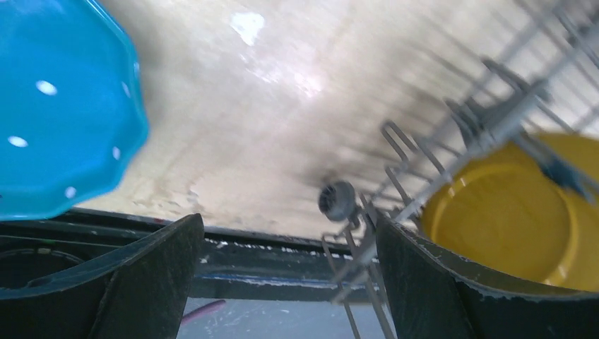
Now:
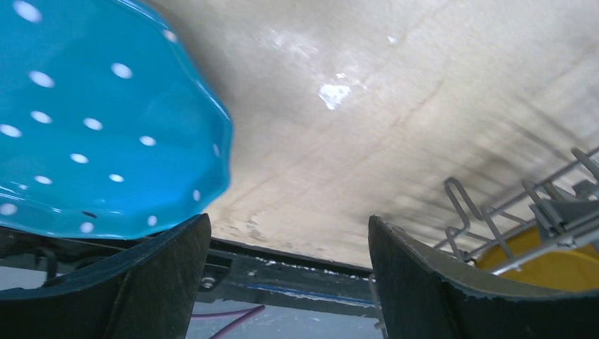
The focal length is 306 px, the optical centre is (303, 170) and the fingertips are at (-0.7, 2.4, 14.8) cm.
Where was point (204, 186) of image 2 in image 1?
[123, 140]
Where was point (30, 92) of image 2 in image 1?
out of view
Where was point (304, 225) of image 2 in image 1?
[248, 193]
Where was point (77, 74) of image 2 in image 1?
out of view
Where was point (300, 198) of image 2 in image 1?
[238, 158]
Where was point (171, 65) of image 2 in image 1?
out of view
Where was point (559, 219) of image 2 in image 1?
[477, 120]
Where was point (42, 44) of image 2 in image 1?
out of view
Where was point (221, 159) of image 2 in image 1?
[132, 100]
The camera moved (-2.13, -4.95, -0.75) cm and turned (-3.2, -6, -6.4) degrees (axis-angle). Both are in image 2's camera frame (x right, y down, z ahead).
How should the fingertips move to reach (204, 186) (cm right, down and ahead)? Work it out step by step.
Match in image 1: (123, 140)
Lens distortion: small
Corrected for the turn = (123, 140) rotated by (3.2, 6, 6.4) degrees = (168, 107)
Shift in y = 107 - 186 = -79 px
Pixels from centre = 107 - 170 = -63 px
Depth = (focal length · move down - pixels from centre · move ahead) / shift = (306 · (-4.95) - (-63) · (-0.75)) / (-79) = (-1514.7 - 47.25) / (-79) = -1561.95 / (-79) = 19.8 cm
Right of the camera = (x - centre x) · depth / focal length = (204 - 303) · 19.8 / 306 = -6.4 cm
Down from the camera = (y - centre y) · depth / focal length = (186 - 170) · 19.8 / 306 = 1.0 cm
From the fingertips = (right, down, depth) - fingertips = (-6.4, 1.0, 19.8) - (-0.7, 2.4, 14.8) = (-5.7, -1.4, 5.0) cm
If I closed now, would that point be between the fingertips? no
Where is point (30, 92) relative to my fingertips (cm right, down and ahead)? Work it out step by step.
Match in image 1: out of view, so can't triangulate
Depth by eye ≈ 14.9 cm
Right of the camera ≈ -13.5 cm
Down from the camera ≈ -3.9 cm
From the fingertips = (right, down, depth) - fingertips = (-13.5, -3.9, 14.9) - (-0.7, 2.4, 14.8) = (-12.8, -6.3, 0.1) cm
If I closed now, would that point be between the fingertips? no
